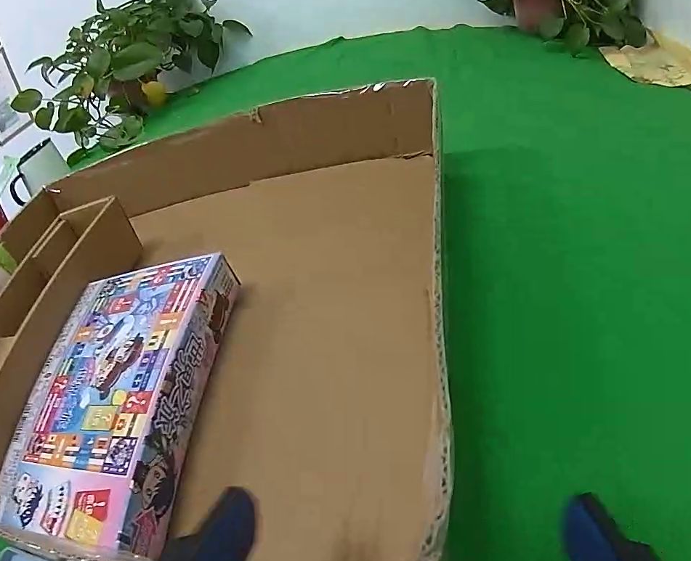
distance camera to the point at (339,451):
18 cm
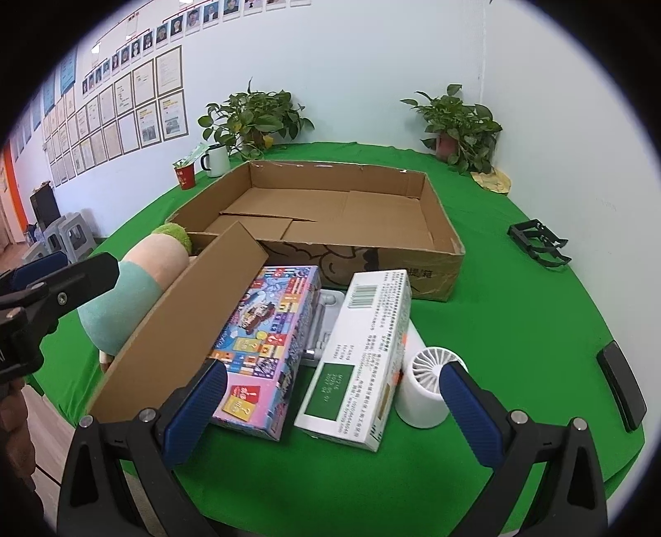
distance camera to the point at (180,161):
61 cm
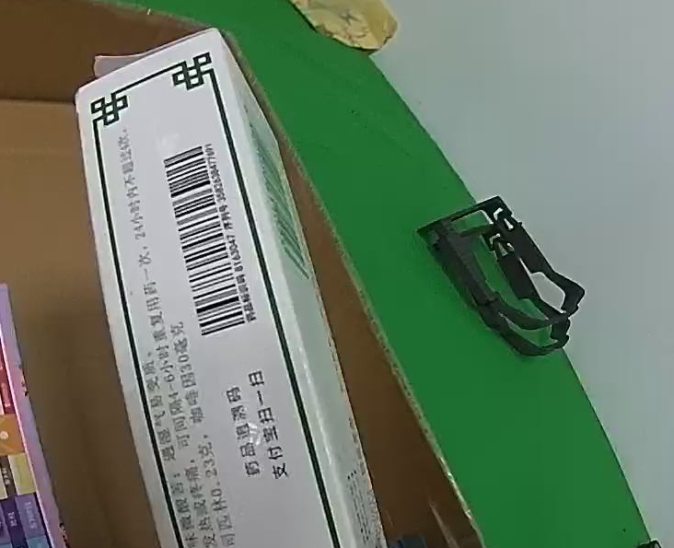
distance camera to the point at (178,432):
9 cm
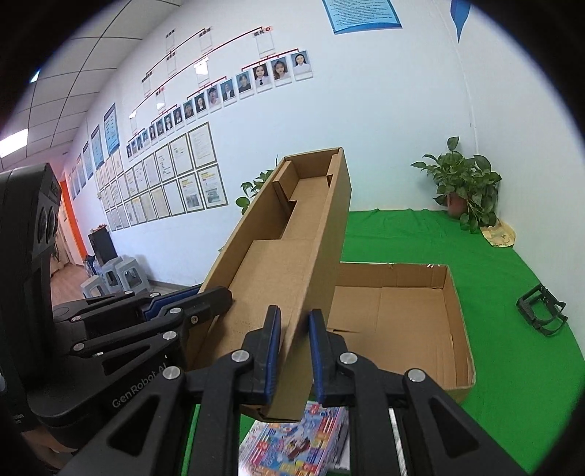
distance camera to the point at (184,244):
171 cm
